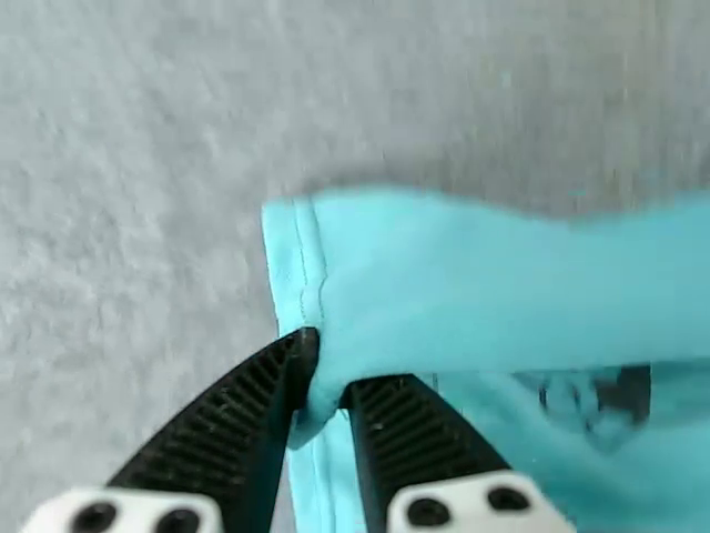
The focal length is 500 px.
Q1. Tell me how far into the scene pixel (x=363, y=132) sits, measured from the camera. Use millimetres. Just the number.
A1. 216

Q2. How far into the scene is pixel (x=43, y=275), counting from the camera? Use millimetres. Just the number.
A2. 235

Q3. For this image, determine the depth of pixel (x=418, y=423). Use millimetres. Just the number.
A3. 95

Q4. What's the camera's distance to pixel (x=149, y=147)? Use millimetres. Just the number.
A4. 225

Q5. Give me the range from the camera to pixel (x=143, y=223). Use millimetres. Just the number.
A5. 228

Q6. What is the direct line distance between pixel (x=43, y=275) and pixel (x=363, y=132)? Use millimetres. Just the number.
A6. 161

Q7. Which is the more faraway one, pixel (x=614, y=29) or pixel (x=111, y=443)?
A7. pixel (x=111, y=443)

